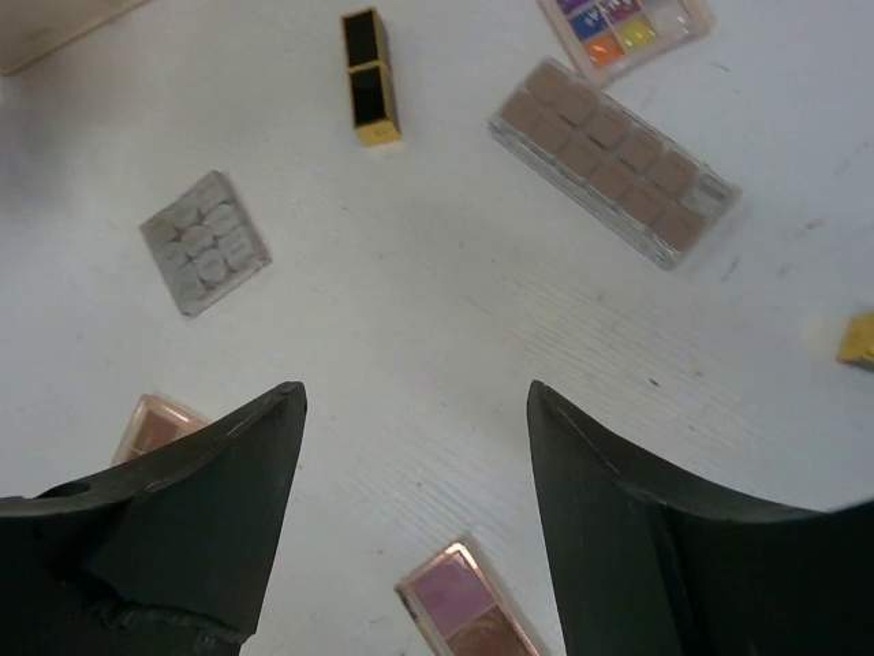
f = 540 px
Input: is the gripper right of the colourful palette at pixel column 456, row 607
Reply YES or NO.
Output: NO
